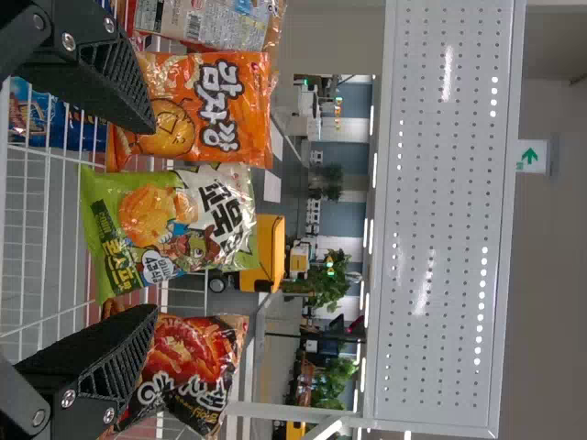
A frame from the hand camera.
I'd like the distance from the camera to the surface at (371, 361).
0.523m
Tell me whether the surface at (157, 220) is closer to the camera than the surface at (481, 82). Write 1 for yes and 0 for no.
1
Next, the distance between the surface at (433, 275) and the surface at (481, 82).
0.284m
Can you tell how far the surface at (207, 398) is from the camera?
0.468m
